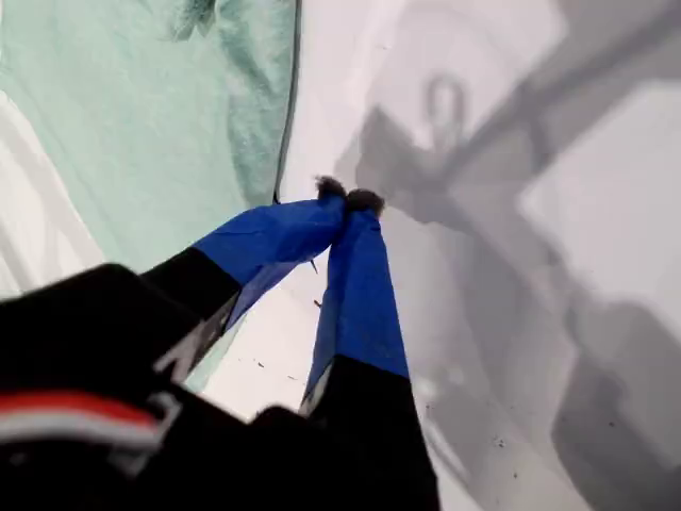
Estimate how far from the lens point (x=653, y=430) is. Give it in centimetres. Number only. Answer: 14.0
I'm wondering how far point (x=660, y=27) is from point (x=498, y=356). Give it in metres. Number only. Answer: 0.099
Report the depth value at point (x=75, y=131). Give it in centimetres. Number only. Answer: 36.7
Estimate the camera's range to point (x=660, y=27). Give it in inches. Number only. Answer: 4.6
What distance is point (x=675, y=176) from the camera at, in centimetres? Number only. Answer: 12.2
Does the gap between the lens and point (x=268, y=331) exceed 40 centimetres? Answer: nope
